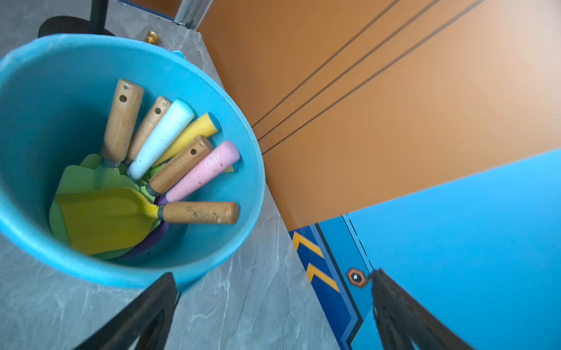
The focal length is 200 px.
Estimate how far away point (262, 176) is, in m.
0.238
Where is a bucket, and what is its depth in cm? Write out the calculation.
Position in the image: (61, 74)
Edges: (132, 40), (132, 287)
Apparent size = 287 - 40 = 247 px
True size ≈ 19.6 cm
Distance = focal length * true size / apparent size = 200 * 19.6 / 247 = 15.9 cm
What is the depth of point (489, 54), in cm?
26.1
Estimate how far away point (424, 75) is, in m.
0.303
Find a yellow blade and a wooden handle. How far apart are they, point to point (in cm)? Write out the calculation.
Yellow blade: at (110, 218), depth ≈ 21.8 cm
Wooden handle: at (127, 99), depth ≈ 19.8 cm
Gap in the image plane ≈ 12.2 cm
Depth gap = 21.8 - 19.8 = 2.0 cm
Distance = sqrt(gap in the image plane^2 + depth gap^2) = sqrt(12.2^2 + 2.0^2) = 12.4 cm
